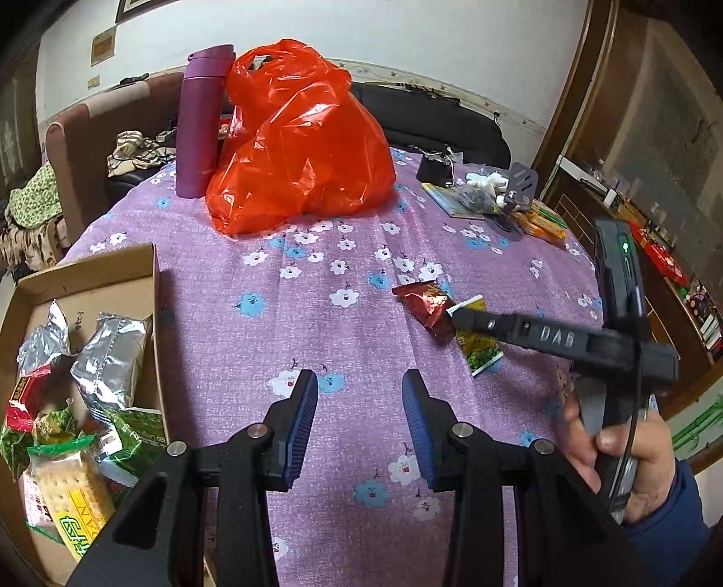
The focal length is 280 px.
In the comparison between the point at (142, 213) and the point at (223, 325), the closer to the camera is the point at (223, 325).
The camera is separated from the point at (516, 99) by 1.165 meters.
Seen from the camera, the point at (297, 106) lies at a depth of 0.242 meters.
